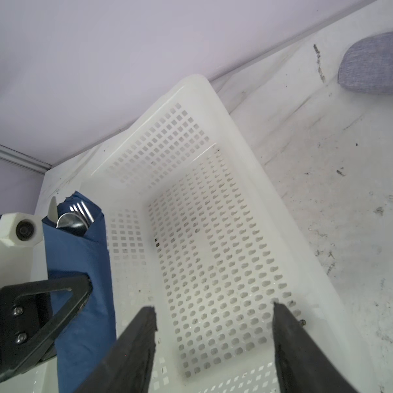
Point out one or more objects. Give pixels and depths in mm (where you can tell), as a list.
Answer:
- perforated basket [243,142]
- utensils [73,216]: 230 mm

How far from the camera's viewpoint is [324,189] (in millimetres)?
256

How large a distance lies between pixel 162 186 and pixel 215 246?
15.3 cm

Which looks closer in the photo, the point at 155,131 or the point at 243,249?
the point at 243,249

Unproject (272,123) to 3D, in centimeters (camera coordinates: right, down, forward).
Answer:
(11.5, -10.2, 32.1)

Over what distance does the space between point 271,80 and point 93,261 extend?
341 millimetres

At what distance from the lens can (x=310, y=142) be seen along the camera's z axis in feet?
0.919

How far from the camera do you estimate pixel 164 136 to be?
0.355 m

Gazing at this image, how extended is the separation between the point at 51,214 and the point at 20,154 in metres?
0.655

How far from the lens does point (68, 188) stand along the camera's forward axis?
2.101 ft

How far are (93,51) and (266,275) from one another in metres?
0.461

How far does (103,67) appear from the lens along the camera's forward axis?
0.440 m

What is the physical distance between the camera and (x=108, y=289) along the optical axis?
206mm

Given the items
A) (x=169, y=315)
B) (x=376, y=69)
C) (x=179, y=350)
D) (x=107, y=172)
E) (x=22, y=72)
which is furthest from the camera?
(x=22, y=72)

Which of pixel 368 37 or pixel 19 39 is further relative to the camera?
pixel 19 39

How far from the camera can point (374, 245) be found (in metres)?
0.215

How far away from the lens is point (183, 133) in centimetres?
35.0

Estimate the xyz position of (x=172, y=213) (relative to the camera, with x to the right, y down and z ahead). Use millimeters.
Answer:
(-41, 27, 383)
